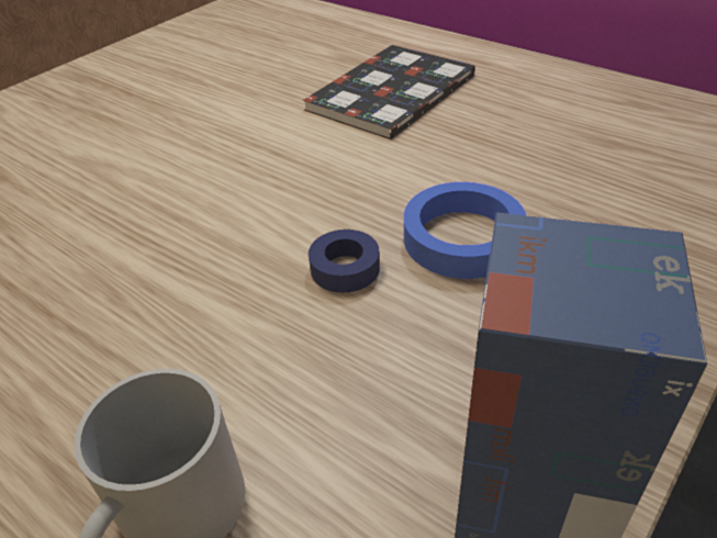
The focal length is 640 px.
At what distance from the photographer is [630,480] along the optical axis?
0.24 meters

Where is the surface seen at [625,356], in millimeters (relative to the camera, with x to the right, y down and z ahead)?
(82, 27, 197)

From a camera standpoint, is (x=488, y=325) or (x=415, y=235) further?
(x=415, y=235)

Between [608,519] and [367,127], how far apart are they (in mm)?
518

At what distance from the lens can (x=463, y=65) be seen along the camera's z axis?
782mm

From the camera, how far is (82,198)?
0.63m

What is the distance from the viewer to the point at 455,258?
506 mm

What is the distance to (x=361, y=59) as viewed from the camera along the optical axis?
33.03 inches

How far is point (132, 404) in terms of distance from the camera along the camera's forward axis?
366 millimetres

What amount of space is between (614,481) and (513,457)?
3.8 cm

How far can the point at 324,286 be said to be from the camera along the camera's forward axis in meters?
0.51

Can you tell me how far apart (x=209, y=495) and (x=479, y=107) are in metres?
0.54

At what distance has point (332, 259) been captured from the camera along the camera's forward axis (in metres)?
0.54

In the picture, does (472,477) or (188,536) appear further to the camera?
(188,536)

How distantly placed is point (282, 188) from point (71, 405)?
283 millimetres

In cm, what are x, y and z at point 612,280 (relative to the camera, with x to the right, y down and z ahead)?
(8.7, 0.4, 21.8)

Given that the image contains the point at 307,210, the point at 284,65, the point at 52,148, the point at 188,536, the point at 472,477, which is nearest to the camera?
the point at 472,477
